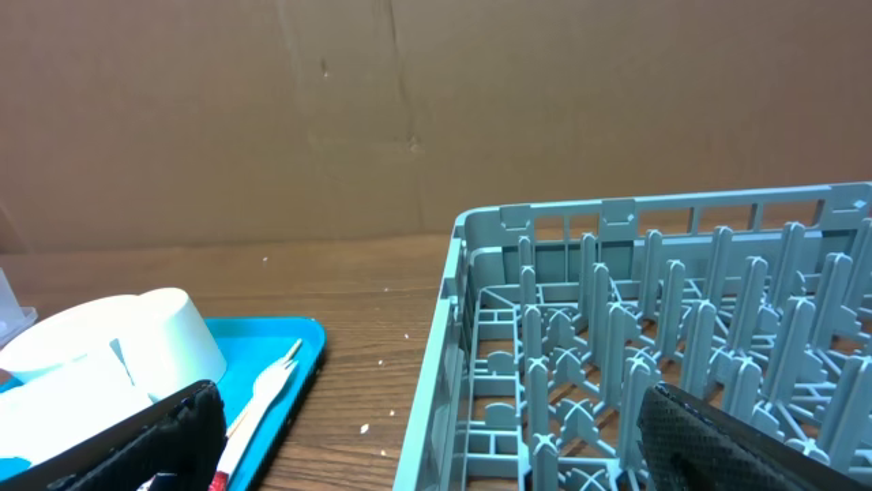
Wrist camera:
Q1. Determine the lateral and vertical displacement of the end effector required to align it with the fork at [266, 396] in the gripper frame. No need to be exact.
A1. left by 14 centimetres and down by 19 centimetres

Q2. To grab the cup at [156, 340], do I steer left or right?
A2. left

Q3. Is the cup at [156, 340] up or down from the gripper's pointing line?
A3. down

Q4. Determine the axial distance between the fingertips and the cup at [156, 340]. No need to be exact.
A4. approximately 22 centimetres

